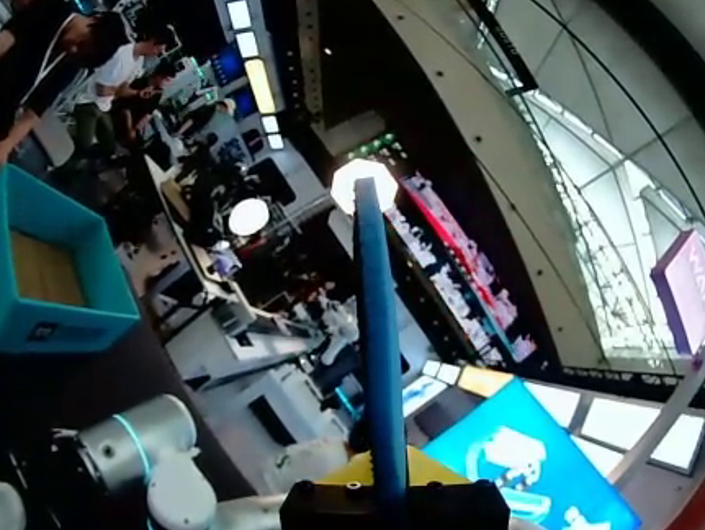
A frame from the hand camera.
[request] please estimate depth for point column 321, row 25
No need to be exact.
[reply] Approximately 228 in.
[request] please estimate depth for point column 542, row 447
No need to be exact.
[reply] Approximately 48 in.
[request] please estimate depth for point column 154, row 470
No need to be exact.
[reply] Approximately 14 in.
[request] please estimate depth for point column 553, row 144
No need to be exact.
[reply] Approximately 178 in.
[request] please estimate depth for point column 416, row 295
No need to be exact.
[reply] Approximately 259 in.
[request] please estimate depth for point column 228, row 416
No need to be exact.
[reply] Approximately 75 in.
